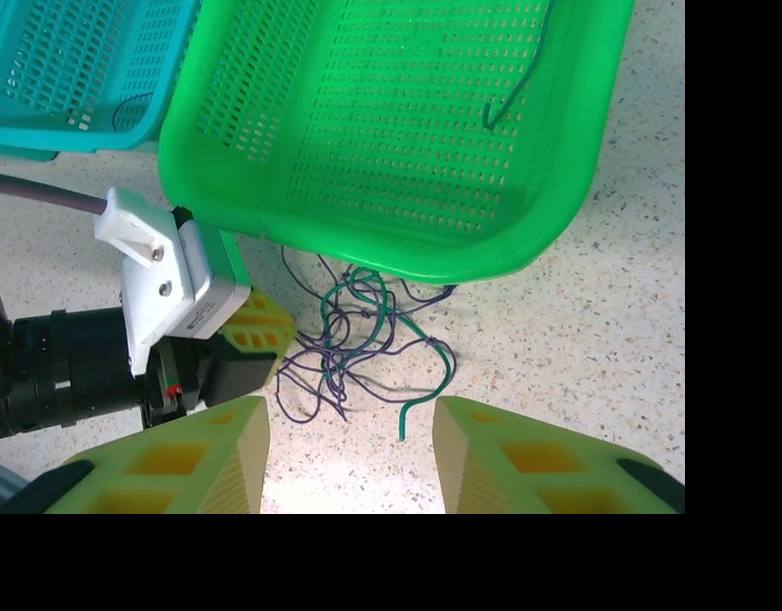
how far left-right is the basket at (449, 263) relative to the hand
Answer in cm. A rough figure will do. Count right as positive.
+5
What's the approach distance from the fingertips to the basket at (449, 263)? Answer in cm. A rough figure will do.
10
